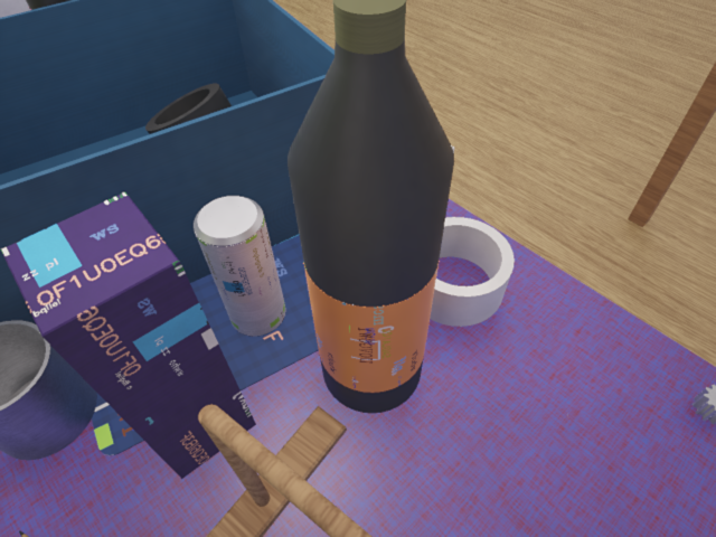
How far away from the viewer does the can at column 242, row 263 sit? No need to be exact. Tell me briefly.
It's roughly 0.38 meters from the lens.
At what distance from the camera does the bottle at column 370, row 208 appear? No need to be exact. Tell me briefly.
It's about 0.23 meters away.
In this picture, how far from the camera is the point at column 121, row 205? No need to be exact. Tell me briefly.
0.27 meters, roughly.
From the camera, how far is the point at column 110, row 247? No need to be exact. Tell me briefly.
About 0.25 meters.
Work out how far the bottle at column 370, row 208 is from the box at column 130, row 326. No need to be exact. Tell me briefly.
I get 0.14 meters.
